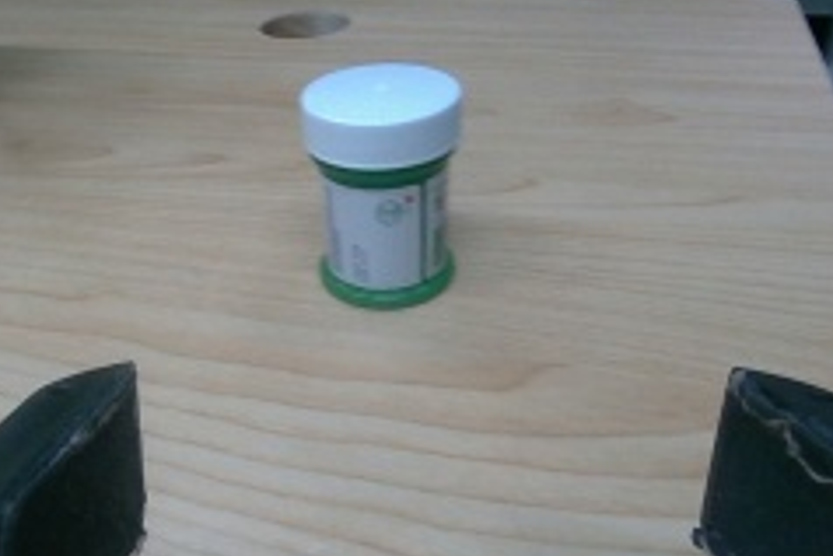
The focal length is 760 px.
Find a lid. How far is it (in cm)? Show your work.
Position in the image: (383, 106)
Edge pixels: (302, 117), (460, 117)
Size in pixels = 460 − 302 = 158 px
True size ≈ 3.8 cm
Distance = focal length × true size / size in pixels = 760 × 3.8 / 158 = 18.3 cm
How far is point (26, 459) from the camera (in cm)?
7.1
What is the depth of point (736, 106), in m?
0.298
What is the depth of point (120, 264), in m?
0.238
